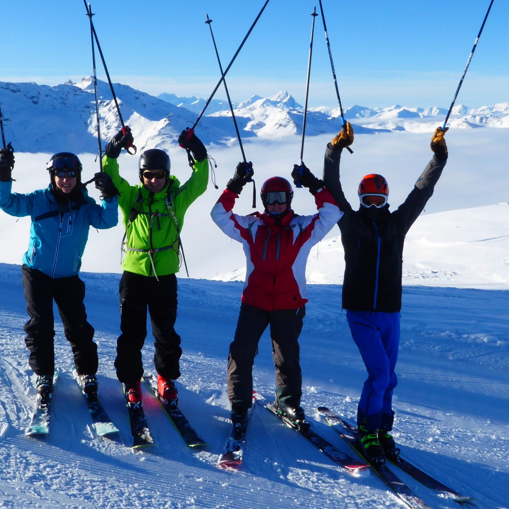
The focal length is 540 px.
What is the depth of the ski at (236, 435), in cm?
332.2
